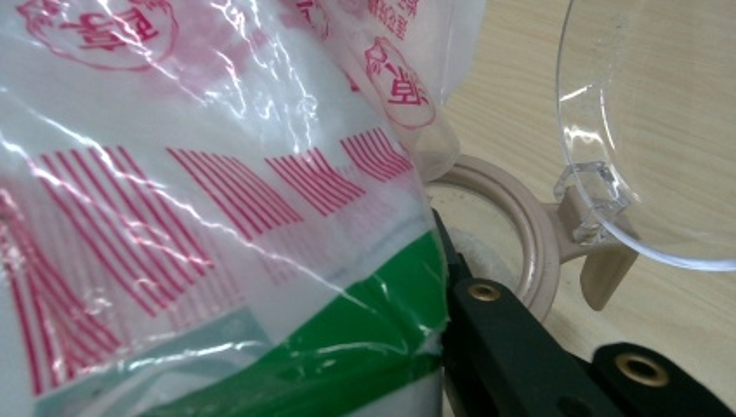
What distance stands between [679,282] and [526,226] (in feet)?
0.470

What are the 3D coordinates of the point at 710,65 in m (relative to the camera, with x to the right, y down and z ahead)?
(0.237, -0.099, 0.260)

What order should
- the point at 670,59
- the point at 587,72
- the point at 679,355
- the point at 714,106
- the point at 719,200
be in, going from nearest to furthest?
1. the point at 587,72
2. the point at 679,355
3. the point at 719,200
4. the point at 714,106
5. the point at 670,59

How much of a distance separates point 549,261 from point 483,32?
30.0cm

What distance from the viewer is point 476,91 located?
29.1 cm

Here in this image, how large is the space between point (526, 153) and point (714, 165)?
101 mm

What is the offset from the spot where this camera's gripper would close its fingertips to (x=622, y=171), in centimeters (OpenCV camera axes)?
(14.4, -2.9, 11.3)

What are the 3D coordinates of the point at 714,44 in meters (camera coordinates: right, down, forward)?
(0.250, -0.118, 0.271)

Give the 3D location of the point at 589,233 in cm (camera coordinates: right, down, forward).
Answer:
(6.3, 0.7, 10.7)

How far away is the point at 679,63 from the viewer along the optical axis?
26.6 centimetres

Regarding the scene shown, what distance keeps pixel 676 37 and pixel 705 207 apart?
16.0 centimetres

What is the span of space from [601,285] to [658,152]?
0.135 metres

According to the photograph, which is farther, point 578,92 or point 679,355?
point 679,355

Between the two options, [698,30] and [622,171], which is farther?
[698,30]

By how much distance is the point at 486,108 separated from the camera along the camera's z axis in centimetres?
27.8

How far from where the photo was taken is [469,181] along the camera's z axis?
0.393 ft

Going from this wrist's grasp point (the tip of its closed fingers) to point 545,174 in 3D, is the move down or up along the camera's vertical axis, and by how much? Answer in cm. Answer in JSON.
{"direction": "up", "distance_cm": 2.7}

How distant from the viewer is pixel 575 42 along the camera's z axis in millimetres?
102

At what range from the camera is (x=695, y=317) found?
0.173 metres

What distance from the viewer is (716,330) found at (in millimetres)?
169

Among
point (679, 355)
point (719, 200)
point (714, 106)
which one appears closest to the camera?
point (679, 355)

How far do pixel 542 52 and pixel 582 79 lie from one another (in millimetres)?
232

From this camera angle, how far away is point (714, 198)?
204mm

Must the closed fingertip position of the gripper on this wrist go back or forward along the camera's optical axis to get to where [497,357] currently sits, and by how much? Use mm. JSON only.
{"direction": "back", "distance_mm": 57}

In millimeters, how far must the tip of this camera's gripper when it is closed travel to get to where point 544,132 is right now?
189

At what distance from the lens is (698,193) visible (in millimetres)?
207

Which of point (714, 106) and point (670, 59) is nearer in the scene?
point (714, 106)
